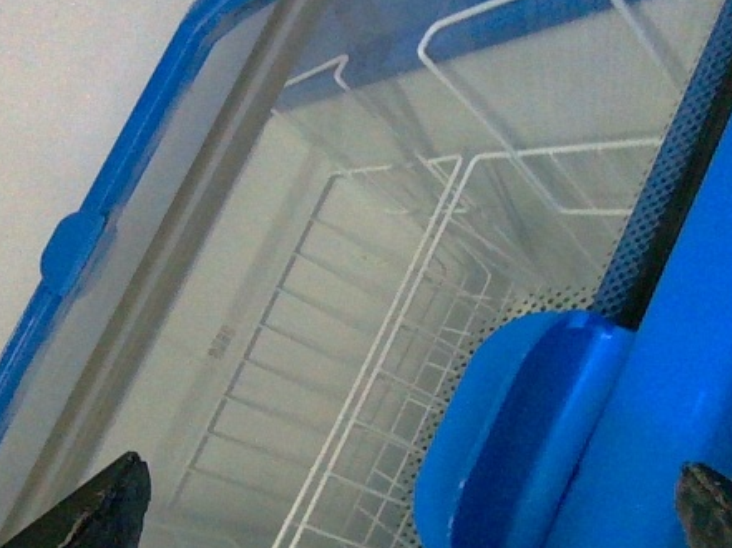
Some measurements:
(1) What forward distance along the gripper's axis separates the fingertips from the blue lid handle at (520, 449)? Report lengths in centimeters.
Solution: 5.1 centimeters from the fingertips.
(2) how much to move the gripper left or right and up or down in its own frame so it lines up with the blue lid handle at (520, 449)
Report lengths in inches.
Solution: Move the gripper 1.3 inches to the right and 1.4 inches down.
